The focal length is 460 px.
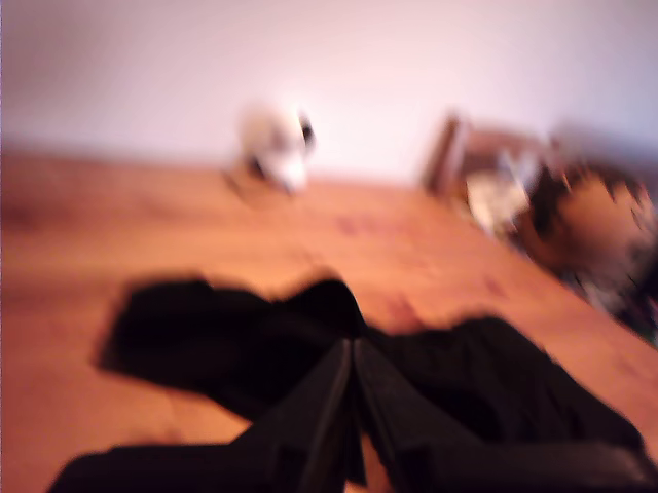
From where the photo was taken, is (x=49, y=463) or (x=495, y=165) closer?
(x=49, y=463)

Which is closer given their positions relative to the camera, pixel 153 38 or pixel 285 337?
pixel 285 337

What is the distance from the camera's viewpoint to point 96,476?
5.4cm

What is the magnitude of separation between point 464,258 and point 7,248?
61.8 cm

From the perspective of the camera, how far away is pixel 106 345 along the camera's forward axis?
379 mm

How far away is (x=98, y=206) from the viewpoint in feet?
1.89

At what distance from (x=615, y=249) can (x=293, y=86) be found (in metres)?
0.69

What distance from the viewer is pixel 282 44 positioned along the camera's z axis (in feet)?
2.51

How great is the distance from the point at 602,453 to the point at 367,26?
0.87 metres

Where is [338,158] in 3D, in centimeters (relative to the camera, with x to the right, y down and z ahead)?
(-0.4, -19.6, 93.0)

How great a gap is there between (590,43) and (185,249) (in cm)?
101.1

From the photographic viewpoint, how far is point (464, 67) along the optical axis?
94.6 cm

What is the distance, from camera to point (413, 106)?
94.4 centimetres

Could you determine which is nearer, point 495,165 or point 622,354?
point 622,354

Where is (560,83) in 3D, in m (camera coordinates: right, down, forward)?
(0.507, -0.398, 1.078)

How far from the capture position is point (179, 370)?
14.41 inches

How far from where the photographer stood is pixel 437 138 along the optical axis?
1.01 m
